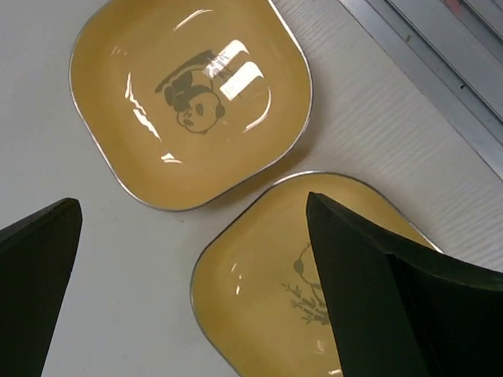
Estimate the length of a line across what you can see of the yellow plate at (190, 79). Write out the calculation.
Real span ≈ 14.3 cm
Opposite edges: (92, 134), (283, 22)
Apparent span = √((283 − 92)² + (134 − 22)²) = 221 px
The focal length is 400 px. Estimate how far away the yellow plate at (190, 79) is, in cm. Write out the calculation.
Depth = focal length × real span ÷ apparent span = 400 × 14.3 ÷ 221 = 25.9 cm
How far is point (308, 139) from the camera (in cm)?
25.6
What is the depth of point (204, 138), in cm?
27.6
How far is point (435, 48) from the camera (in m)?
0.230
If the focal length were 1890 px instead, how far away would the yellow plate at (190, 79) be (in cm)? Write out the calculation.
Depth = focal length × real span ÷ apparent span = 1890 × 14.3 ÷ 221 = 122.3 cm
